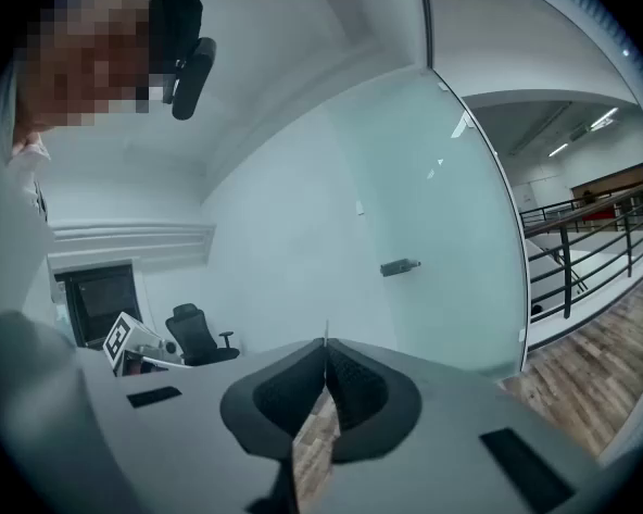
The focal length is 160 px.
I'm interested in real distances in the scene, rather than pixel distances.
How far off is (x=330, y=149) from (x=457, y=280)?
1.19 metres

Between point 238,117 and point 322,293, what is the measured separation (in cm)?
229.2

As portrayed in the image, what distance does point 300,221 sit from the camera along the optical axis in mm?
1220

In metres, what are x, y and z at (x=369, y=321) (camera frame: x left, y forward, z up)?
(-0.316, 1.011, -0.421)

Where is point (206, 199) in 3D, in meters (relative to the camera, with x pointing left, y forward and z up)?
(1.586, 1.930, 0.792)

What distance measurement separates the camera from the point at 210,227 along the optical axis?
1882 mm

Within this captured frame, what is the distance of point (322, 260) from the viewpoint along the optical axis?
1.15m

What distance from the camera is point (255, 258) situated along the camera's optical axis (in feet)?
4.85

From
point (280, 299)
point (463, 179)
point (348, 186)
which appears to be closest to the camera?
point (463, 179)

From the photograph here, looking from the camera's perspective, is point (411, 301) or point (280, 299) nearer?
point (411, 301)

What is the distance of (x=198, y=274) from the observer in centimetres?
203.0

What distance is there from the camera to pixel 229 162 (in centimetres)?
165.0

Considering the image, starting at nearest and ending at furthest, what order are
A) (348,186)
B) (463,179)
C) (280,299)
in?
(463,179) < (348,186) < (280,299)

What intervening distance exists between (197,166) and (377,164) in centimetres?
273.3

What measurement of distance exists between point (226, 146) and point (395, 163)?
6.793ft

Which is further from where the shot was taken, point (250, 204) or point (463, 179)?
point (250, 204)

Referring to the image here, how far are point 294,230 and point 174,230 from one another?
183.5 centimetres

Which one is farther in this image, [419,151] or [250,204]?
[250,204]

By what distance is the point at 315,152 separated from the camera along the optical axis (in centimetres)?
112.4

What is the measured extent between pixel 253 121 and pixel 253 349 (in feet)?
8.47

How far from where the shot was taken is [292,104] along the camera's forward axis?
1.20 metres

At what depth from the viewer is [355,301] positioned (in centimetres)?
104.9

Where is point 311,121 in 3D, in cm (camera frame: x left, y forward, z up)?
(8.8, 112.2, 112.4)
